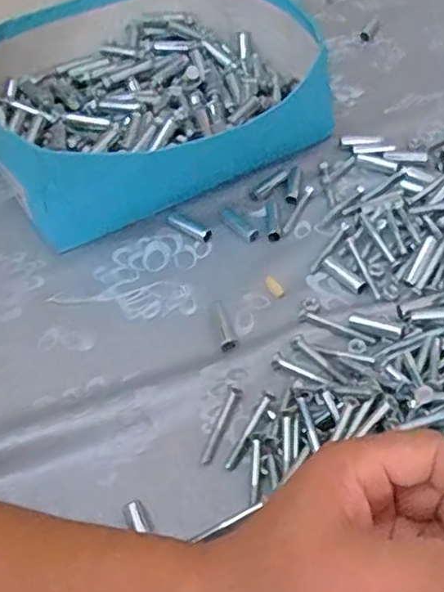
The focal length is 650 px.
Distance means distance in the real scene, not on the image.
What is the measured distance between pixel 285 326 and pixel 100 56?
0.344m

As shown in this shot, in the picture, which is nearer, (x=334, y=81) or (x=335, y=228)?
(x=335, y=228)

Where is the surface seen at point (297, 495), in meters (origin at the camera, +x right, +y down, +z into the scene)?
(0.032, 0.085, 0.274)

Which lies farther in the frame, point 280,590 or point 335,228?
point 335,228

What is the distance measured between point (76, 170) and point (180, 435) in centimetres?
21.5

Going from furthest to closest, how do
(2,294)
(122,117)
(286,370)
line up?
(122,117)
(2,294)
(286,370)

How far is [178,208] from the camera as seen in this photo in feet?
1.852

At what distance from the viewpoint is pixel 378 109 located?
0.636 meters

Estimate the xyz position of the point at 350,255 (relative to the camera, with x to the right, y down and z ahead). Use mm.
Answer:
(101, -32, 508)

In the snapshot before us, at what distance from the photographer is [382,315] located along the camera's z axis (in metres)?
0.465

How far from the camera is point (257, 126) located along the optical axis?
51.4 centimetres

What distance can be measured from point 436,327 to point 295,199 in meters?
0.173

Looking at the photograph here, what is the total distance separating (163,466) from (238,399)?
65mm

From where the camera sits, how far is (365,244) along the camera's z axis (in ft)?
1.681

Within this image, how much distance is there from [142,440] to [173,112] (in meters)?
0.279

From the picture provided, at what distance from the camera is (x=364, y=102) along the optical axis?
0.645m

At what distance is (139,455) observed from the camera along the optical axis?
41.2cm

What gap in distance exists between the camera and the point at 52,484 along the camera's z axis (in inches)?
15.71

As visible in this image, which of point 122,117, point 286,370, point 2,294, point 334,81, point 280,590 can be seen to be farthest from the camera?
point 334,81

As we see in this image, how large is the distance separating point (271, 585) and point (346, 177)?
1.305ft

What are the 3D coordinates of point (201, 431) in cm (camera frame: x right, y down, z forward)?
(-1.3, 8.7, 41.9)

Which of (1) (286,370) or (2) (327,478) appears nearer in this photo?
(2) (327,478)

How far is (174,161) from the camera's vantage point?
1.650ft
